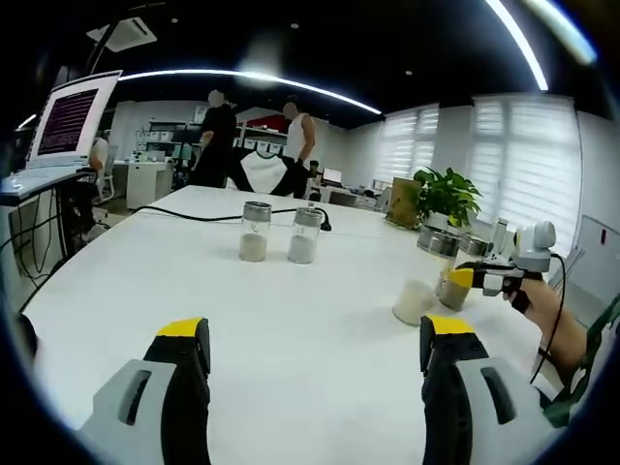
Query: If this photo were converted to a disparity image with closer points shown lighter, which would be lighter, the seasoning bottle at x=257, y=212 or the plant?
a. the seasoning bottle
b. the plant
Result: a
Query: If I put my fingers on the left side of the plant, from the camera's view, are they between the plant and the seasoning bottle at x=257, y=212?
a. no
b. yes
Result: b
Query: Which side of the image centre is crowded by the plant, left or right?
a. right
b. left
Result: a
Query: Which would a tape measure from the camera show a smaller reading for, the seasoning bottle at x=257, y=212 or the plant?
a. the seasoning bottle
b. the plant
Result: a
